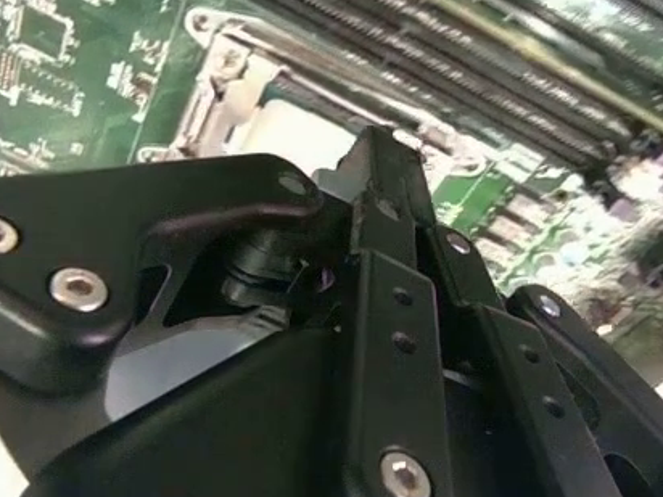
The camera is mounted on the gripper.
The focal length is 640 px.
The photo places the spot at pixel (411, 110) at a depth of 194mm.
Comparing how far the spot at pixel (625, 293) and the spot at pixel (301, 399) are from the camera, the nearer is the spot at pixel (301, 399).
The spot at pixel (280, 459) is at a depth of 69mm.
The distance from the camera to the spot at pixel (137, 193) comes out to 90mm.
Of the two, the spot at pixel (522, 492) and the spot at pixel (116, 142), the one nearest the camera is the spot at pixel (522, 492).
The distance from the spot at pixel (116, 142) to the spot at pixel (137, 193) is 145mm.
